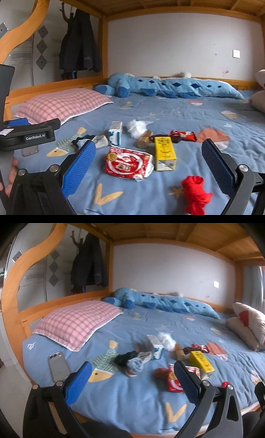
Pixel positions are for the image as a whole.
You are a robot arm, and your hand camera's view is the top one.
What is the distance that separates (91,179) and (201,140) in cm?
39.0

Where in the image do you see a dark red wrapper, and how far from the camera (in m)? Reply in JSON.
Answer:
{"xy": [182, 135], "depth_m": 0.459}

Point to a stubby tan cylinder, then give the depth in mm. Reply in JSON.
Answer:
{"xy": [143, 141], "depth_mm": 411}

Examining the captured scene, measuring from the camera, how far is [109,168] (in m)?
0.303

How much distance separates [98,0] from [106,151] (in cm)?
137.9

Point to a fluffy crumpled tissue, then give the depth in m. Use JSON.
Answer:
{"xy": [136, 128], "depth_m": 0.504}

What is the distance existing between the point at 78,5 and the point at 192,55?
1305mm

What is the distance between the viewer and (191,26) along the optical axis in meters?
1.145

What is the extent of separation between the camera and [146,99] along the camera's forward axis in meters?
1.178

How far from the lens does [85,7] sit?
1022mm

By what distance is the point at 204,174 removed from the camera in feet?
0.871

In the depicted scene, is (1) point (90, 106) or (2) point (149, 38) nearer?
(1) point (90, 106)

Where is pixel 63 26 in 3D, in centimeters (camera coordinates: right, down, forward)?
(-106.0, -115.8, 150.0)

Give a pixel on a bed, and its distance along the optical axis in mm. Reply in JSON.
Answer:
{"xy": [257, 141], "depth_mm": 317}

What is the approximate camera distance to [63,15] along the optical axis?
130.8 centimetres

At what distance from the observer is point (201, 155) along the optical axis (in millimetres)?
336

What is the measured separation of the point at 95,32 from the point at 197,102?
4.545ft

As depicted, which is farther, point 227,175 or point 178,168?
point 178,168

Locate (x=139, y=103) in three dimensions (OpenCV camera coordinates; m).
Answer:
(0.057, -0.033, 1.067)

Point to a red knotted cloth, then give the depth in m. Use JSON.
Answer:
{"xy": [195, 196], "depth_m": 0.183}

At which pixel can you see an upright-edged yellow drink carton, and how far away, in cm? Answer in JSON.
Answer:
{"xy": [163, 153], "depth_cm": 31.4}

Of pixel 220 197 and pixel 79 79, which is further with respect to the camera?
pixel 79 79

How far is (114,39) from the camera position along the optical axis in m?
1.480
